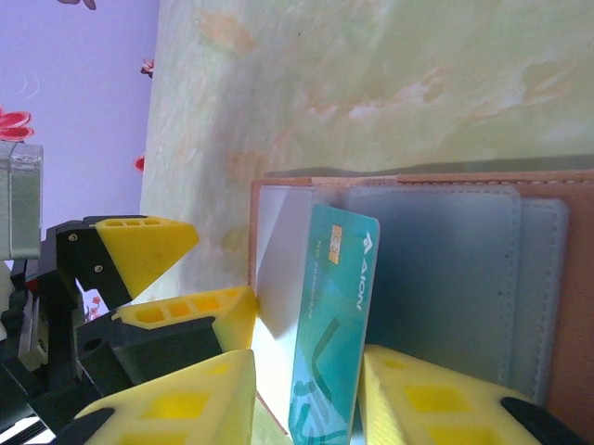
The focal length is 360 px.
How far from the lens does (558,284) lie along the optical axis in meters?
0.07

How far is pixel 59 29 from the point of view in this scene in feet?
1.92

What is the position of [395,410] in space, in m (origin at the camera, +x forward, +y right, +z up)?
(0.062, 0.017, -0.033)

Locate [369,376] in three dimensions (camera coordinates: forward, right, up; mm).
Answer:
(79, 15, -34)

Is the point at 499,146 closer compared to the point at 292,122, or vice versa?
the point at 499,146

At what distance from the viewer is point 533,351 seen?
0.07 meters

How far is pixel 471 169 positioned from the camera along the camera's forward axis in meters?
0.09

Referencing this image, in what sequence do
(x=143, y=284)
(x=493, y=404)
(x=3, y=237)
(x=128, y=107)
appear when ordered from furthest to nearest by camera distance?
(x=128, y=107) > (x=143, y=284) > (x=3, y=237) > (x=493, y=404)

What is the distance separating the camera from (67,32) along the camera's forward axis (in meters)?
0.59

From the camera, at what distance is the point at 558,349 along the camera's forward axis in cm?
7.1

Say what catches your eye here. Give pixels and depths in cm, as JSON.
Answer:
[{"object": "teal card", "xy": [340, 306], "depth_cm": 9.4}, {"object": "reddish-brown leather card holder", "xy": [578, 279], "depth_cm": 6.9}]

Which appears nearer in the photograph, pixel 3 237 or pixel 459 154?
pixel 459 154

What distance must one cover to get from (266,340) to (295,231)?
0.06 metres

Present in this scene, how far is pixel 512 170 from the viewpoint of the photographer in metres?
0.08

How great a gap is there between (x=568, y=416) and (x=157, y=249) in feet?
0.76

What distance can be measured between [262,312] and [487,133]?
130mm

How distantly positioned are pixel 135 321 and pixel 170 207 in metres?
0.27

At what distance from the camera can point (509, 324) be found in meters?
0.08
